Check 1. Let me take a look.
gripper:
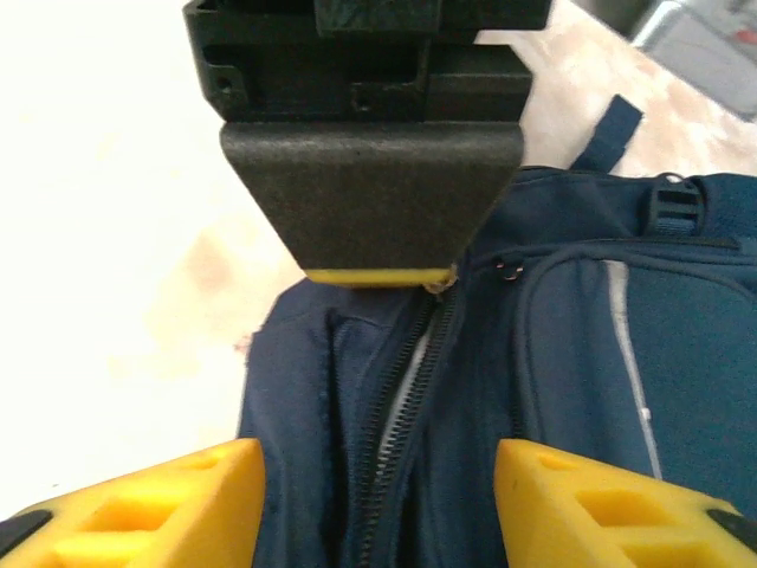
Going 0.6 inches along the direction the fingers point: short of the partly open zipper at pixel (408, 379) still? yes
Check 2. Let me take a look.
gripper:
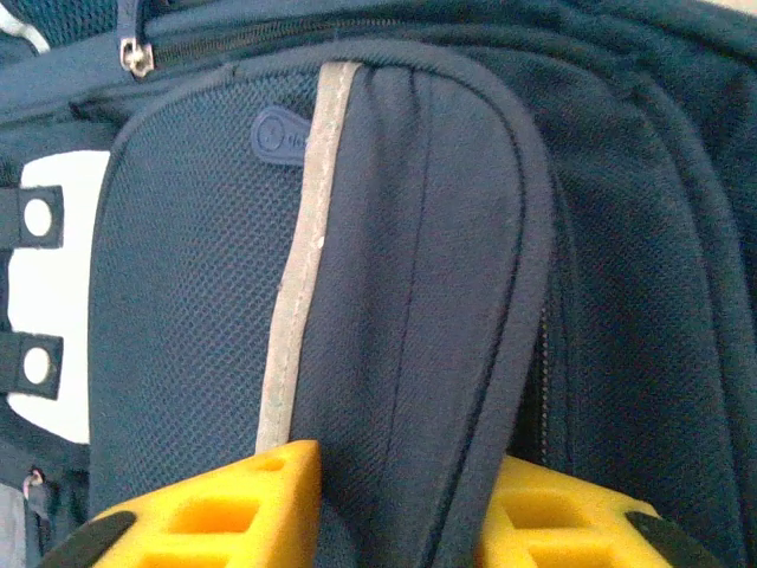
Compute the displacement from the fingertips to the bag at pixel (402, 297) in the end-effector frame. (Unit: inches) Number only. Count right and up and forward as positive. +0.2, +1.3, +0.4
